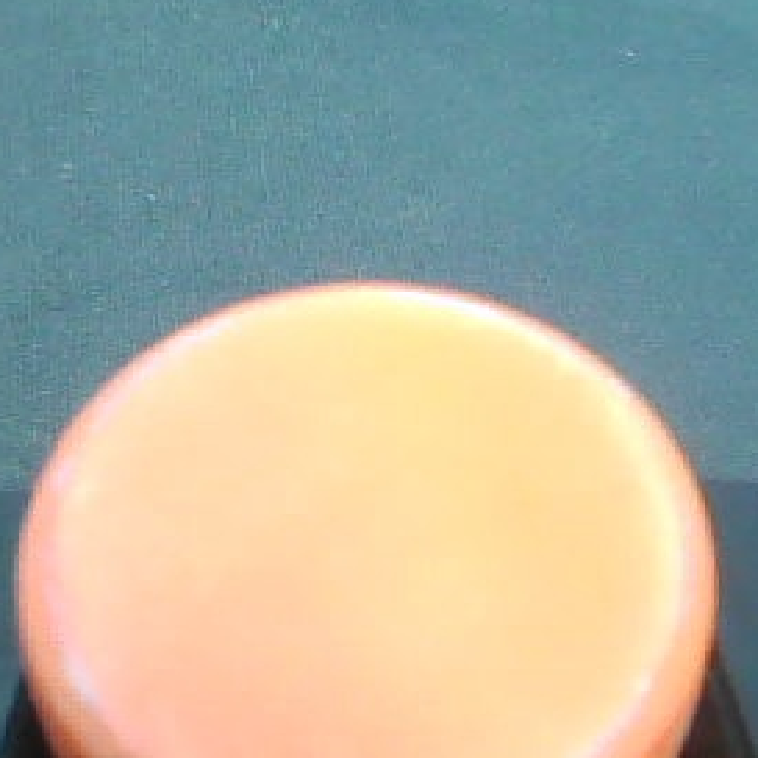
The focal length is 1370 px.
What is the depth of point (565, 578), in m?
0.091
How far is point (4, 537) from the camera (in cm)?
10.7
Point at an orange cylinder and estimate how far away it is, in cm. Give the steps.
Location: (365, 565)
Opposite edges: (20, 598), (714, 598)
Apparent span = 714 - 20 = 694 px
True span ~ 4.6 cm
Distance = focal length * true span / apparent span = 1370 * 4.6 / 694 = 9.1 cm
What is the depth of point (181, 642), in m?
0.088
